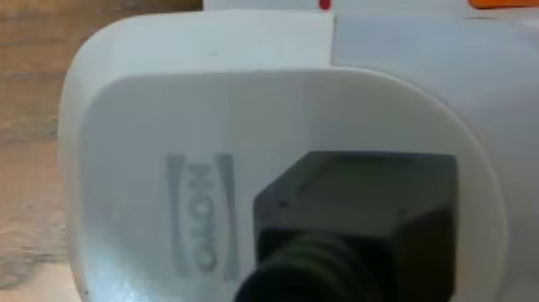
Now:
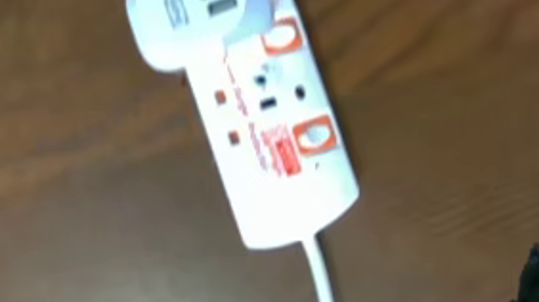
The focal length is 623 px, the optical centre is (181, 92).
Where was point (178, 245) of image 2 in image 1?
out of view
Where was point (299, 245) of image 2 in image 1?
out of view
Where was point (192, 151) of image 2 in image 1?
out of view
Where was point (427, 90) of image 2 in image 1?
out of view
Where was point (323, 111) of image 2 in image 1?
out of view
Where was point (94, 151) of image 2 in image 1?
out of view
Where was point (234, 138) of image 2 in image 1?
out of view
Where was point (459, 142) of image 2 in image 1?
out of view
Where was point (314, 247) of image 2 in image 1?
out of view
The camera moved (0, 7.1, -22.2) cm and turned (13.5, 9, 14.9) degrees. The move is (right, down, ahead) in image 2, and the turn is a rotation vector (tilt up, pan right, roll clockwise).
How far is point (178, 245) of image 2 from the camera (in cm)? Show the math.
Same point in image 1: out of view, so can't triangulate
Depth ≈ 35.0 cm
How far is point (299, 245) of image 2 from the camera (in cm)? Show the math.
Same point in image 1: out of view, so can't triangulate
Depth ≈ 34.0 cm
